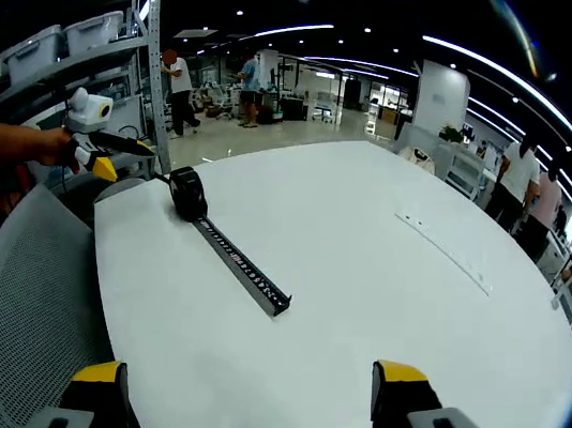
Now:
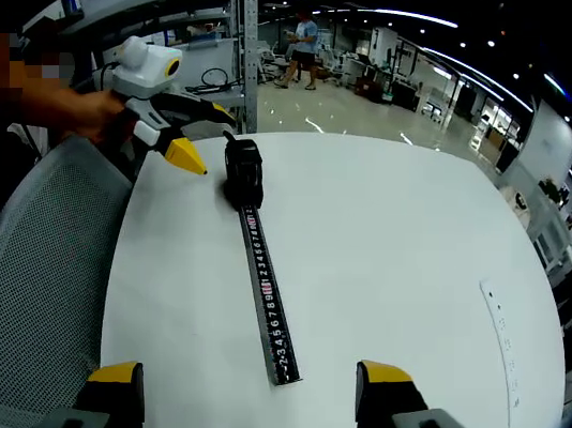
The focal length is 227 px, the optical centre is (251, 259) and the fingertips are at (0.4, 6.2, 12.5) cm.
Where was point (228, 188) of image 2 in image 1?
[179, 206]
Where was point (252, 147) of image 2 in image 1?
[189, 170]
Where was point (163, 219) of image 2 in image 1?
[132, 241]
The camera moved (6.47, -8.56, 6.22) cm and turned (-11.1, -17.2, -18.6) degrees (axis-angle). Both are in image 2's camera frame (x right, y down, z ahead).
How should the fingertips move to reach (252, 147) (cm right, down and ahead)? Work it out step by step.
Same point in image 1: (189, 170)
Lens distortion: small
Corrected for the turn = (189, 170) rotated by (11.1, 17.2, 18.6) degrees = (297, 111)
Disparity in x = 297 - 252 = 45 px
Pixels from centre = 297 - 251 = 46 px
Depth = (focal length · move right - pixels from centre · move ahead) / disparity = (227 · 6.47 - 46 · 6.22) / 45 = (1468.69 - 286.12) / 45 = 1182.57 / 45 = 26.3 cm
Right of the camera ≈ 0.1 cm
Down from the camera ≈ -14.4 cm
From the fingertips = (right, down, depth) - fingertips = (0.1, -14.4, 26.3) - (0.4, 6.2, 12.5) = (-0.3, -20.6, 13.8) cm
Between the fingers? no
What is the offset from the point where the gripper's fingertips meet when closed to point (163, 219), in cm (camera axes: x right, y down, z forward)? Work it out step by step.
Same point in image 1: (132, 241)
Lens distortion: too large to triangulate
Depth ≈ 31.3 cm
Right of the camera ≈ -13.0 cm
Down from the camera ≈ -5.9 cm
From the fingertips = (right, down, depth) - fingertips = (-13.0, -5.9, 31.3) - (0.4, 6.2, 12.5) = (-13.4, -12.1, 18.8) cm
Between the fingers? no
